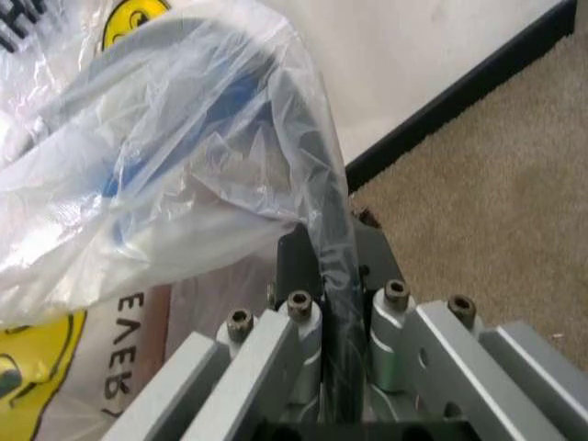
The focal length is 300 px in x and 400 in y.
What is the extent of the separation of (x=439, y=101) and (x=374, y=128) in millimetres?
110

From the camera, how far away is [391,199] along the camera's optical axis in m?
0.519

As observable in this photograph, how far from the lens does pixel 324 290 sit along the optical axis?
3.66 inches

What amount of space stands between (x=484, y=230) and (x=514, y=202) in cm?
4.7

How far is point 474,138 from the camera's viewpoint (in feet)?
1.575

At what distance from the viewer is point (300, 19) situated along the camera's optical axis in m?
0.387

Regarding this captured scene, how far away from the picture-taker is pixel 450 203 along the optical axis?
46.2cm

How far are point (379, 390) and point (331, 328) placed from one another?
2.0cm

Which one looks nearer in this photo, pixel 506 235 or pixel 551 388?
pixel 551 388

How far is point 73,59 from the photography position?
0.331 meters

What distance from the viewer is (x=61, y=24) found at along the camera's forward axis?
0.314m

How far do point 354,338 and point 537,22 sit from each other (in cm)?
56.3

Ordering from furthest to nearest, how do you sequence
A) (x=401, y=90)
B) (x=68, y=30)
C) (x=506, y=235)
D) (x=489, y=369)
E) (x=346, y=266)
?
(x=401, y=90)
(x=506, y=235)
(x=68, y=30)
(x=346, y=266)
(x=489, y=369)

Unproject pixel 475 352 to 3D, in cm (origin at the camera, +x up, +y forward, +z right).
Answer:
(-2.1, 6.3, 3.9)

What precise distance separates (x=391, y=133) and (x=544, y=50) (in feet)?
0.816

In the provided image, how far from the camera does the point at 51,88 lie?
33.7 cm

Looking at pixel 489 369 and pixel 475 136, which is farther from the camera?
pixel 475 136

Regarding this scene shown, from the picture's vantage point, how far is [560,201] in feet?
1.256

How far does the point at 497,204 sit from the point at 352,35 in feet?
0.900

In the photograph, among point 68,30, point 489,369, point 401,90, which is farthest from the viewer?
point 401,90

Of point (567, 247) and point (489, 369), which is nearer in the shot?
point (489, 369)

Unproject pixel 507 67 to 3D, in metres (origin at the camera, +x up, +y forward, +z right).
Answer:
(0.186, 0.474, 0.346)

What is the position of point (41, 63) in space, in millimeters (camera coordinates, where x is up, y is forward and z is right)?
(130, 324, -275)
